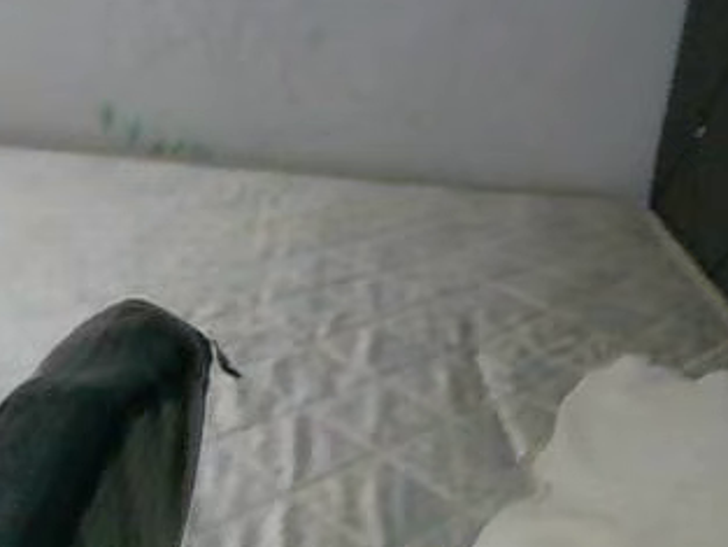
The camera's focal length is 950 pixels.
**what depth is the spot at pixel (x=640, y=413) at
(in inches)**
25.0in.

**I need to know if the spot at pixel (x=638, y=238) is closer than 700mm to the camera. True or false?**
False.

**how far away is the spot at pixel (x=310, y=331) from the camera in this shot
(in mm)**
956mm.

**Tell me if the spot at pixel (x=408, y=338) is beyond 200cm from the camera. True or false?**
False.

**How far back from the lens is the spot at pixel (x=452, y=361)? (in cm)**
92.4cm.

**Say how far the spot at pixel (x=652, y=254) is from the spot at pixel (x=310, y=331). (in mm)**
506mm.

